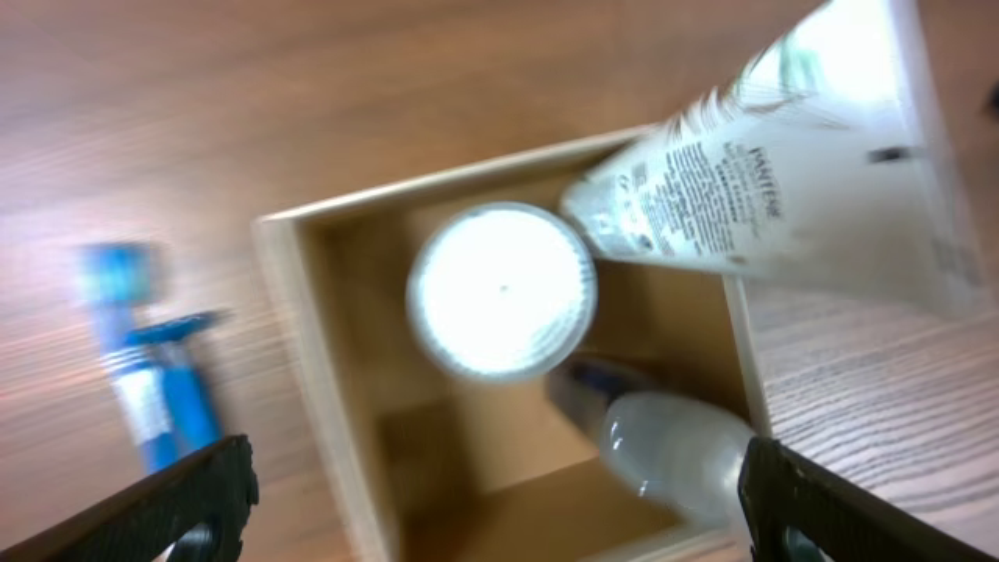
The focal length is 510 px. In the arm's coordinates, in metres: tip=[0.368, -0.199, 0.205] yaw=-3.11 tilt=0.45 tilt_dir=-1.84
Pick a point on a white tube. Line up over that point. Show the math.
White tube: pixel (789, 186)
Going straight down, the gripper lands at: (457, 352)
Offset right in the picture ~ 0.077 m
Offset up in the picture ~ 0.058 m
Picture right, in the arm's axes = (cos(yaw), sin(yaw)) = (cos(-3.11), sin(-3.11)) = (-1.000, -0.032)
Picture up, in the arm's axes = (-sin(yaw), cos(yaw)) = (0.032, -1.000)
Move = offset right * picture right + offset up * picture up = 0.077 * (-1.000, -0.032) + 0.058 * (0.032, -1.000) = (-0.075, -0.060) m
New position = tip + move = (0.368, -0.199) + (-0.075, -0.060) = (0.293, -0.259) m
Distance to move = sqrt((-0.075)**2 + (-0.060)**2) = 0.096 m
Lined up already (within 0.02 m)? 0.096 >= 0.02, so no
